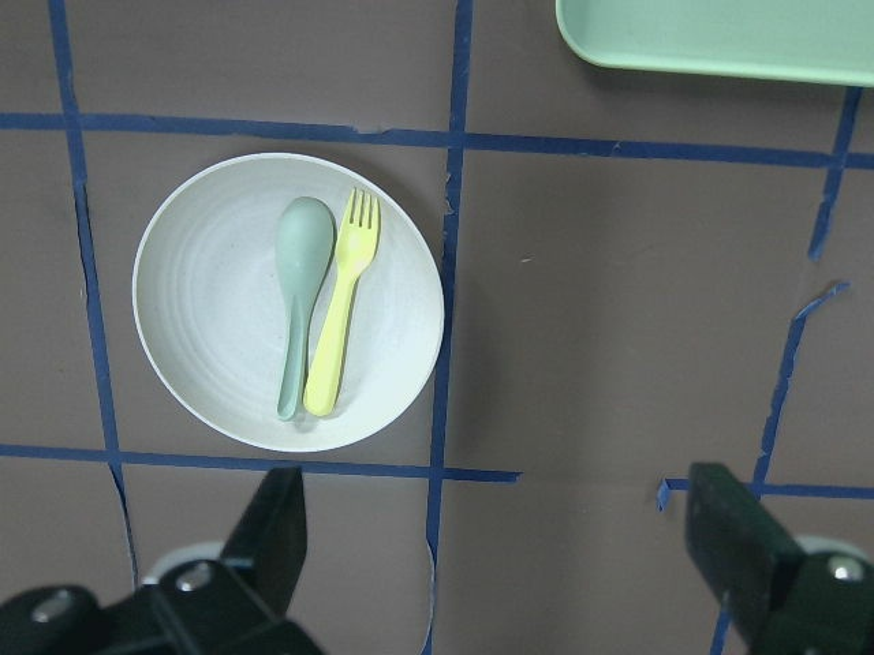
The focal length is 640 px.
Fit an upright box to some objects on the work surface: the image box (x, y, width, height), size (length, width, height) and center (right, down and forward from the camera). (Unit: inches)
1. white plate: [132, 153, 312, 299], [7.6, 7.5, 1.0], [-3.7, -0.4, 16.6] in

